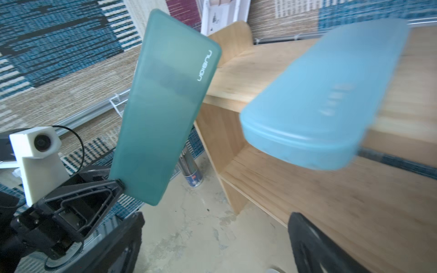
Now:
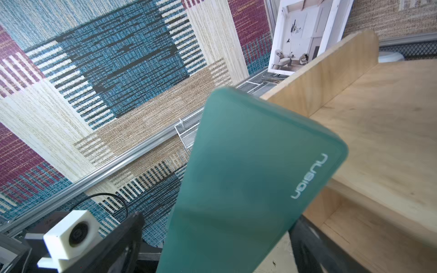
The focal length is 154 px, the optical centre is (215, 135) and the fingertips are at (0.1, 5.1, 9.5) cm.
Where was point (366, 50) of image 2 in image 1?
[243, 35]
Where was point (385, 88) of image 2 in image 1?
[248, 56]
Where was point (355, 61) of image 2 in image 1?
[236, 41]
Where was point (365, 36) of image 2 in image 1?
[240, 25]
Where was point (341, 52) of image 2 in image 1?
[225, 31]
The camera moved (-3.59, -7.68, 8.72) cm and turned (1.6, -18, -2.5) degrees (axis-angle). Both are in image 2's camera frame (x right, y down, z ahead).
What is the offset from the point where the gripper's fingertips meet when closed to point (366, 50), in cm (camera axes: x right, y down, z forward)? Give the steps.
In image 1: (243, 35)
Lens distortion: small
Without the rotation = (243, 35) rotated by (-1.6, 18, 2.5) degrees = (302, 32)
Shift in x = 302 − 366 = -64 px
Pixels from centre = 302 − 215 = 87 px
Depth = (focal length × move right − pixels from centre × move ahead) ÷ shift = (154 × (-3.59) − 87 × 8.72) ÷ (-64) = (-552.86 − 758.64) ÷ (-64) = -1311.5 ÷ (-64) = 20.5 cm
Right of the camera ≈ 20.1 cm
Down from the camera ≈ -10.6 cm
Offset = (right, down, depth) − fingertips = (20.1, -10.6, 20.5) − (0.1, 5.1, 9.5) = (20.0, -15.7, 11.0) cm
Between the fingers? no
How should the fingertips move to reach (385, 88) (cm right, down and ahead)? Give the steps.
In image 1: (248, 56)
Lens distortion: small
Without the rotation = (248, 56) rotated by (-1.6, 18, 2.5) degrees = (307, 54)
Shift in x = 307 − 385 = -78 px
Pixels from centre = 307 − 215 = 92 px
Depth = (focal length × move right − pixels from centre × move ahead) ÷ shift = (154 × (-3.59) − 92 × 8.72) ÷ (-78) = (-552.86 − 802.24) ÷ (-78) = -1355.1 ÷ (-78) = 17.4 cm
Right of the camera ≈ 19.3 cm
Down from the camera ≈ -4.9 cm
Offset = (right, down, depth) − fingertips = (19.3, -4.9, 17.4) − (0.1, 5.1, 9.5) = (19.2, -10.0, 7.9) cm
Between the fingers? no
